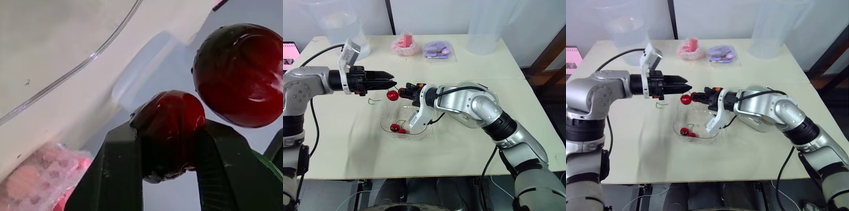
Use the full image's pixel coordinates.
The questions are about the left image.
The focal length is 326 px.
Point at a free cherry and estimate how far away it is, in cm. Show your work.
Location: (245, 73)
Opposite edges: (231, 122), (256, 25)
Size in pixels = √((256 - 231)² + (122 - 25)²) = 100 px
True size ≈ 2.9 cm
Distance from the camera = focal length · true size / size in pixels = 326 · 2.9 / 100 = 9.5 cm
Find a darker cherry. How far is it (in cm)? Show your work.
Location: (169, 131)
Opposite edges: (161, 92), (181, 173)
Size in pixels = √((181 - 161)² + (173 - 92)²) = 83 px
True size ≈ 2.4 cm
Distance from the camera = focal length · true size / size in pixels = 326 · 2.4 / 83 = 9.4 cm
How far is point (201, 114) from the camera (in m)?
0.094
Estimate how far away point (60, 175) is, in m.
0.413
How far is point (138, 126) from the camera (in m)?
0.094
